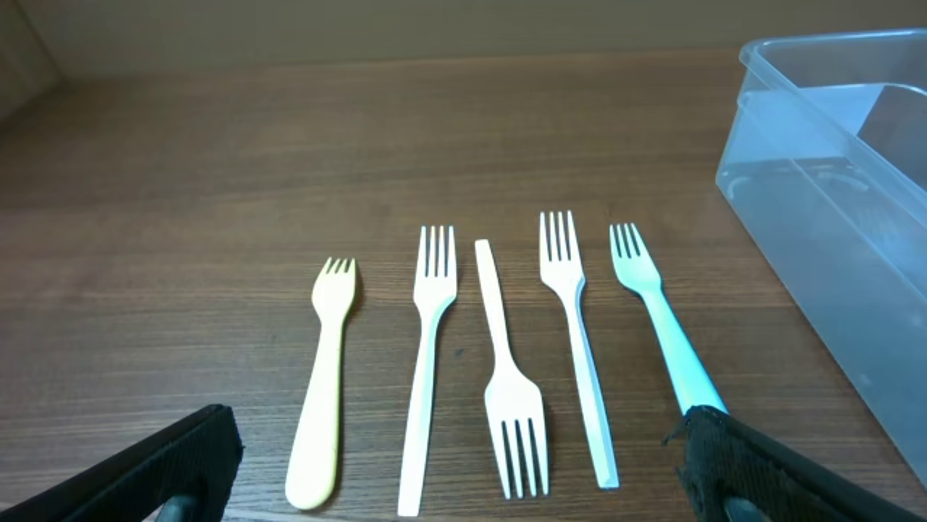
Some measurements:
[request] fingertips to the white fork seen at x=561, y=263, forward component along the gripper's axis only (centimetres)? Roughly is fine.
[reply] 20 centimetres.
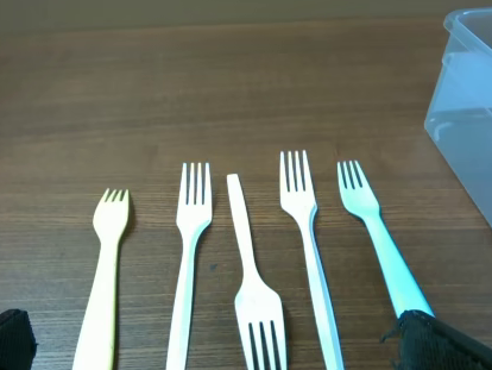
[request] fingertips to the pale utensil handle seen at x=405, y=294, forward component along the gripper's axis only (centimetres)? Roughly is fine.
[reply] 11 centimetres.
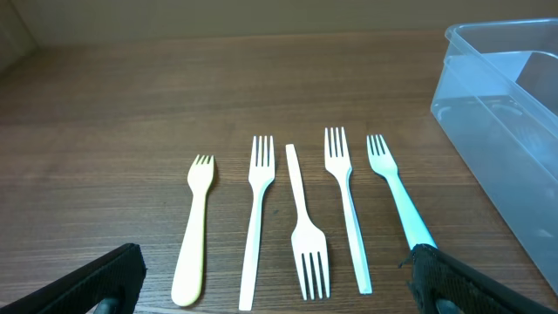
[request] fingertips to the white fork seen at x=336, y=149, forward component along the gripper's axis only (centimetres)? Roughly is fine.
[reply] 22 centimetres.
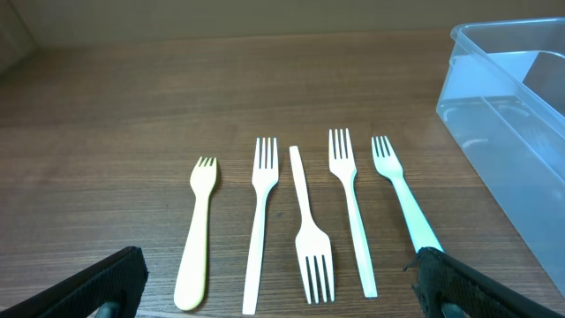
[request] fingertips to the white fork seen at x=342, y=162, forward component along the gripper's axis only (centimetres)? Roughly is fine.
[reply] 20 centimetres.
